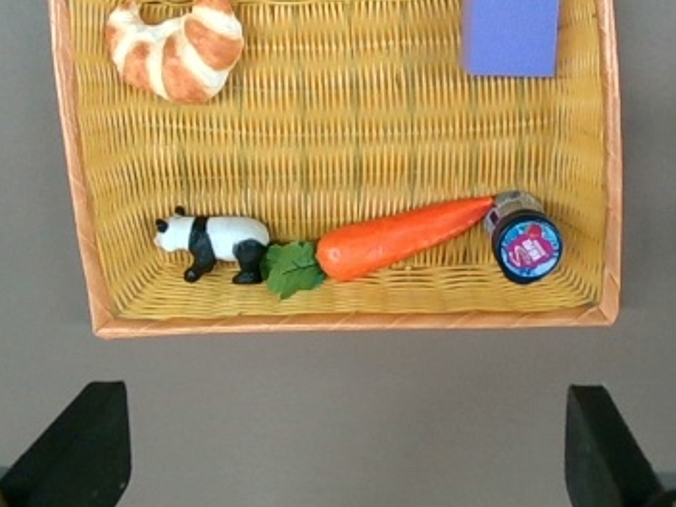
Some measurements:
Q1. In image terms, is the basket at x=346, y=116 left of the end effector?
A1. Yep

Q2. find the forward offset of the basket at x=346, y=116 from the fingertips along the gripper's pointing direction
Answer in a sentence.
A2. Depth-wise, along the approach, the basket at x=346, y=116 lies in front of the fingers by 17.0 in.

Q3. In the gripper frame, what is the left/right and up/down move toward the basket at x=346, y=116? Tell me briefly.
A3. Shift 1.1 in to the left and 2.0 in up.

